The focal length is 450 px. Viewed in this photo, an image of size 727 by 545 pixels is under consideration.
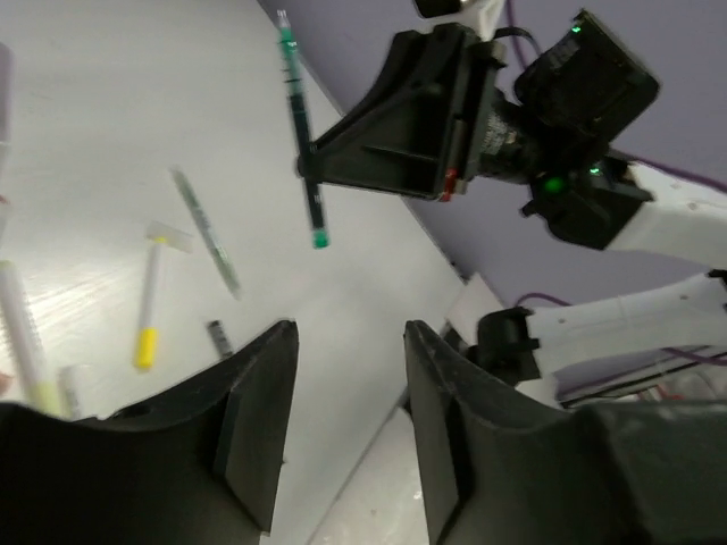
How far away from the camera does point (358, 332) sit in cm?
54.0

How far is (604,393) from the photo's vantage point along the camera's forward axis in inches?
30.77

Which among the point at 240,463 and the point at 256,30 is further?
the point at 256,30

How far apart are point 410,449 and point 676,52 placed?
0.61 meters

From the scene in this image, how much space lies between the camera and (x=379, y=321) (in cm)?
57.9

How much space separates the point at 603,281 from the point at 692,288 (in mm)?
305

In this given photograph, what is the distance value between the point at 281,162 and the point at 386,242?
0.20m

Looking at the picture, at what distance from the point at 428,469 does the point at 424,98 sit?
0.21 meters

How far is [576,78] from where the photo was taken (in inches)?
10.74

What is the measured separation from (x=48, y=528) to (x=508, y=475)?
0.05 metres

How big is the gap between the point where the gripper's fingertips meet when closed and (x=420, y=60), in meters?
0.18

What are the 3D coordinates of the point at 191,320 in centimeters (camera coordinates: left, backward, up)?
(15.6, -39.5, -3.7)

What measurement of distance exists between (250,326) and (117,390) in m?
0.14

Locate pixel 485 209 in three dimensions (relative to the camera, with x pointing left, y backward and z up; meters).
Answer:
(-0.209, -0.779, 0.122)

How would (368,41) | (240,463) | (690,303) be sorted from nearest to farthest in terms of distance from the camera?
(240,463) < (690,303) < (368,41)

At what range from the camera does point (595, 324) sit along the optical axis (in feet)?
1.56

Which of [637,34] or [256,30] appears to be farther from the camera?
[256,30]

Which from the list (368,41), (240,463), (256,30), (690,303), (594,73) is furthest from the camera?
(368,41)

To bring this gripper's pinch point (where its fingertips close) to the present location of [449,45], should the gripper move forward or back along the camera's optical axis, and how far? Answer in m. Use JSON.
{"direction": "forward", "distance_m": 0.096}

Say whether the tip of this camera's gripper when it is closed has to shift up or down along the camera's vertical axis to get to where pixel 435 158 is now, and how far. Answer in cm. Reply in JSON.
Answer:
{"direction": "up", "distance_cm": 8.7}

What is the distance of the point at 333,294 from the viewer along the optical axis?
54.0cm

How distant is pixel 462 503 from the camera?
2.70 inches

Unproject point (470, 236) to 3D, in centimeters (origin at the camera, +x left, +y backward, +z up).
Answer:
(-19.0, -81.3, 7.7)

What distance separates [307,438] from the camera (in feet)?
1.38

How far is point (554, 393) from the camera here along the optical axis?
32.16 inches

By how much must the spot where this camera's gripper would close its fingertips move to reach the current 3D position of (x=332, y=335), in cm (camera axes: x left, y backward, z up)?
(3.3, -35.9, -4.8)

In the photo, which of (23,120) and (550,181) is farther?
(23,120)
